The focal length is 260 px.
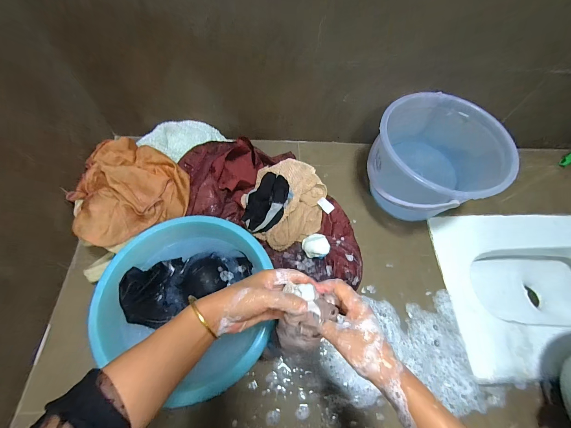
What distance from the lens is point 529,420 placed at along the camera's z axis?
1.784ft

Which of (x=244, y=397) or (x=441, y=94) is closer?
(x=244, y=397)

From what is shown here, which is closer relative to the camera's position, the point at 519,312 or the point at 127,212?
the point at 127,212

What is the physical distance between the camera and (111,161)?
0.62 meters

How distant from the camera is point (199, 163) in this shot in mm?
665

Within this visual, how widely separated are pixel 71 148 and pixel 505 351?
118.4cm

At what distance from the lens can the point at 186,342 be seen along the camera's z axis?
0.29 m

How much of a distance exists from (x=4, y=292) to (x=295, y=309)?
589 millimetres

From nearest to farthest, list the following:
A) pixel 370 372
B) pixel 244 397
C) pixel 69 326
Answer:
1. pixel 370 372
2. pixel 244 397
3. pixel 69 326

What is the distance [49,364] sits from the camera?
0.55m

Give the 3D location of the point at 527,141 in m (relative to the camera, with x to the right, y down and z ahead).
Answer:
(0.881, -0.263, 0.958)

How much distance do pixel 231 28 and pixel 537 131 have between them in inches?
42.07

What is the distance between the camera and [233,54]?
0.62 metres

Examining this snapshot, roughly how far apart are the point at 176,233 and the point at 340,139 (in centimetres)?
56.3

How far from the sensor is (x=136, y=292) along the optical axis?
0.54 metres

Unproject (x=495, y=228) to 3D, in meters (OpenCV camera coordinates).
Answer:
(0.621, 0.042, 0.778)

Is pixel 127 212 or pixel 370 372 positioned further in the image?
pixel 127 212

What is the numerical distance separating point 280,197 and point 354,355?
429 mm

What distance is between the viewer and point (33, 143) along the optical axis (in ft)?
1.93

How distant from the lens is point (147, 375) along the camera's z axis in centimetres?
25.7

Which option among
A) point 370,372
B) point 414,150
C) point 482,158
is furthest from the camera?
point 414,150

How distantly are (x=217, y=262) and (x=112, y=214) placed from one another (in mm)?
236

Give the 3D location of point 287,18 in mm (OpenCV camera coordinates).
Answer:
(5, -428, 578)
